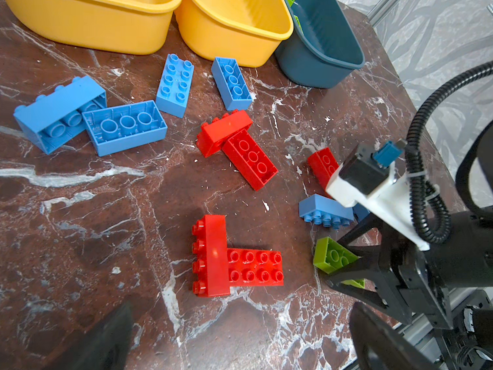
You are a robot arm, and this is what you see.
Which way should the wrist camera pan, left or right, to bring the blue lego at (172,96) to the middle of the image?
left
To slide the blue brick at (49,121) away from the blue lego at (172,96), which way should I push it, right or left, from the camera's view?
left
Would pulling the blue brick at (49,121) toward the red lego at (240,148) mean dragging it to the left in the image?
no
